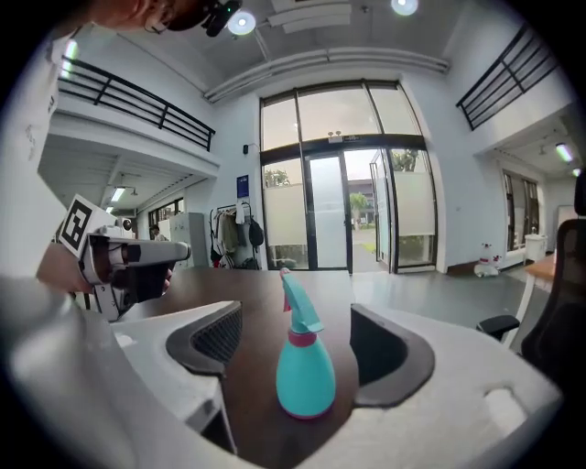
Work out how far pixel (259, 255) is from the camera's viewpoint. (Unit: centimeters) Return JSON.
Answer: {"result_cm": 255.8}
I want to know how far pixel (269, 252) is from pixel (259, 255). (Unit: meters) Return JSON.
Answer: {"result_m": 0.363}
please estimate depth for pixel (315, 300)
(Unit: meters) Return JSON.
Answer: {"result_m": 0.453}
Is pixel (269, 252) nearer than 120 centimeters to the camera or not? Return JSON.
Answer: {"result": false}
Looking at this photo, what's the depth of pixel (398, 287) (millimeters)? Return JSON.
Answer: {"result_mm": 1732}
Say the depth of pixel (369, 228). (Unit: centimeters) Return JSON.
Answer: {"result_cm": 267.2}
